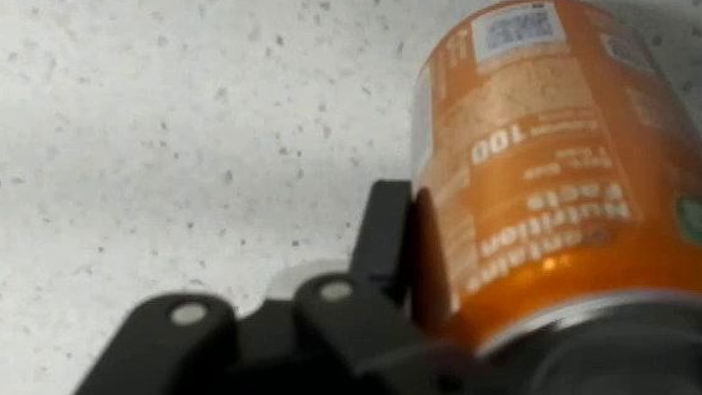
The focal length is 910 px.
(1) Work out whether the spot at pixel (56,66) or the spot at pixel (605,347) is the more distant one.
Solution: The spot at pixel (56,66).
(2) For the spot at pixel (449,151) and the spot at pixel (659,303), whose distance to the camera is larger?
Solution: The spot at pixel (449,151).
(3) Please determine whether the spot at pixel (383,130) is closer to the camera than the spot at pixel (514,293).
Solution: No.
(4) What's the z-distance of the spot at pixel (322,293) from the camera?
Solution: 12.5cm.
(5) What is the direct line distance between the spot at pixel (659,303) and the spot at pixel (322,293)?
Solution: 4.5cm.
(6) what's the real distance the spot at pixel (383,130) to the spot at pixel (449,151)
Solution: 8.0cm.
